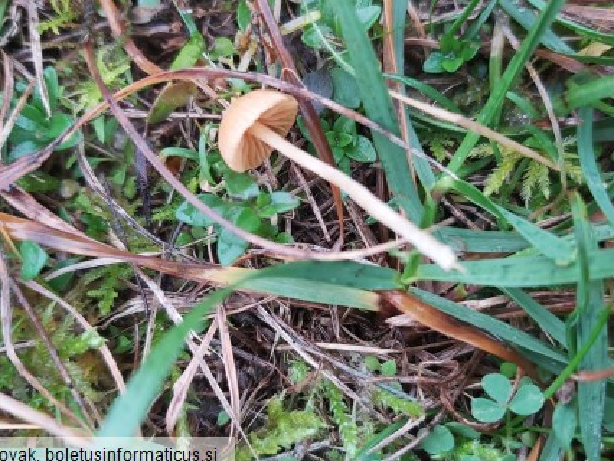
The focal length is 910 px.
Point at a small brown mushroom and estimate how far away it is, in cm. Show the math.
Location: (267, 136)
Edges: (227, 110), (454, 262)
Size in the image = √((454 - 227)² + (262 - 110)²) = 273 px
Actual size ≈ 4.4 cm
Depth = focal length · actual size / size in the image = 910 · 4.4 / 273 = 14.7 cm
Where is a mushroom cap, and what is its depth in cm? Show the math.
Location: (245, 118)
Edges: (224, 159), (283, 94)
Size in the image = √((283 - 224)² + (159 - 94)²) = 88 px
Actual size ≈ 1.4 cm
Depth = focal length · actual size / size in the image = 910 · 1.4 / 88 = 14.5 cm
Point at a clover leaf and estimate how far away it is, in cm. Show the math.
Location: (505, 399)
Edges: (472, 402), (544, 395)
Size in the image = √((544 - 472)² + (402 - 395)²) = 72 px
Actual size ≈ 1.3 cm
Depth = focal length · actual size / size in the image = 910 · 1.3 / 72 = 16.4 cm
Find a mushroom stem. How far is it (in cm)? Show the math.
Location: (361, 198)
Edges: (252, 124), (456, 264)
Size in the image = √((456 - 252)² + (264 - 124)²) = 247 px
Actual size ≈ 3.8 cm
Depth = focal length · actual size / size in the image = 910 · 3.8 / 247 = 14.0 cm
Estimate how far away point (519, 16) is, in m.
0.16
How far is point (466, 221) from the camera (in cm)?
16.4
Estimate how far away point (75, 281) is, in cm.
17.1
